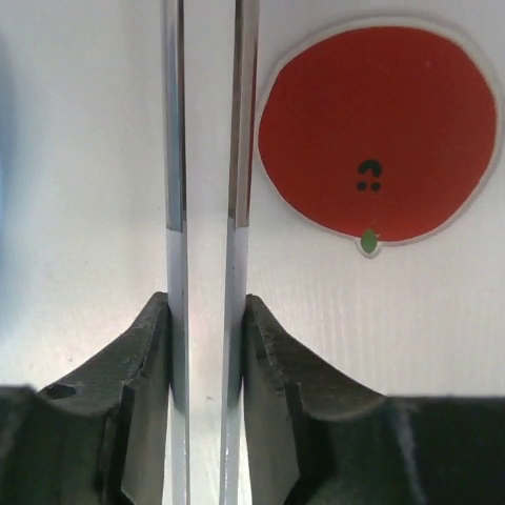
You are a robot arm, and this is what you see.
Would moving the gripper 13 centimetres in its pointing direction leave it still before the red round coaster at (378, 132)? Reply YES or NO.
NO

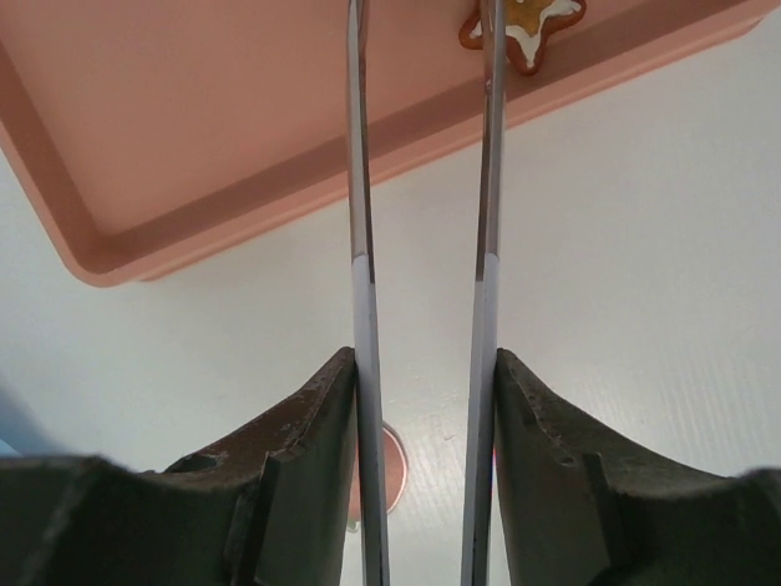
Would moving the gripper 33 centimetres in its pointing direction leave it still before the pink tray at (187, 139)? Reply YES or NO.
NO

